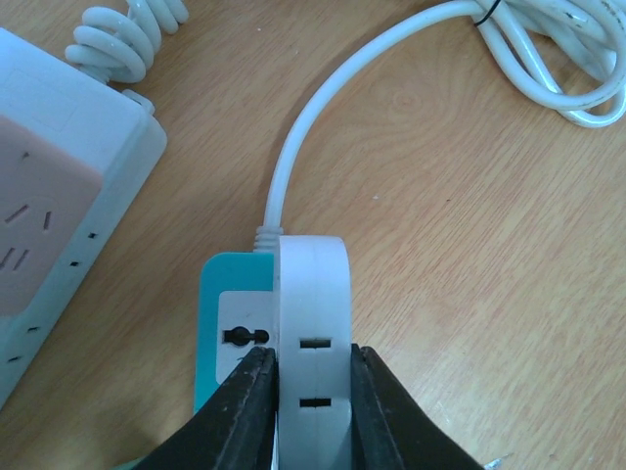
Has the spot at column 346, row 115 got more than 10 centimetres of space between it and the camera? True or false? True.
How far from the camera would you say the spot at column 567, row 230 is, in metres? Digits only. 0.184
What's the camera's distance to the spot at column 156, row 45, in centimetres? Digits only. 16.8
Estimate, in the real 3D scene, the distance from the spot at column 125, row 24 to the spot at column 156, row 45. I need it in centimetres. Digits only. 1.7
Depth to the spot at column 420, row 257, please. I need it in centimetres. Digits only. 17.8
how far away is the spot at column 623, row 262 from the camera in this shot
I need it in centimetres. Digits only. 18.4
